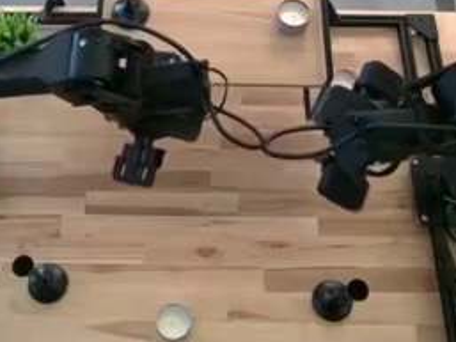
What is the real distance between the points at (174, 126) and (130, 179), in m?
0.092
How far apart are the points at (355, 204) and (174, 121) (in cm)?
24.1
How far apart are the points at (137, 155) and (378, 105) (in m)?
0.301
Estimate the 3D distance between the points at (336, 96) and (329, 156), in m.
0.087
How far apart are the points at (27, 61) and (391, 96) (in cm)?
44.4
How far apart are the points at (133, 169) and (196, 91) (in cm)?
16.3
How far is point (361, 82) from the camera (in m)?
0.720
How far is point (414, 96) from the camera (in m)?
0.578
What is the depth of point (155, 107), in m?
0.626
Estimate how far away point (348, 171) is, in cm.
67.9
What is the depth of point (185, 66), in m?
0.600
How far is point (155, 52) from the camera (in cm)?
75.5
